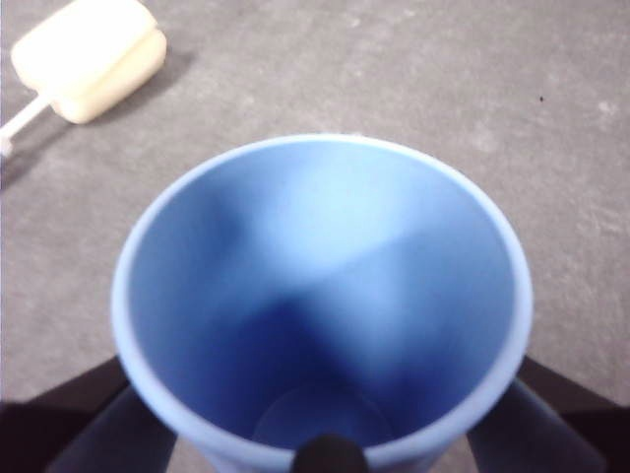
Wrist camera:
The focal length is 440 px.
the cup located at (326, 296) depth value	5.3 in
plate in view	NO
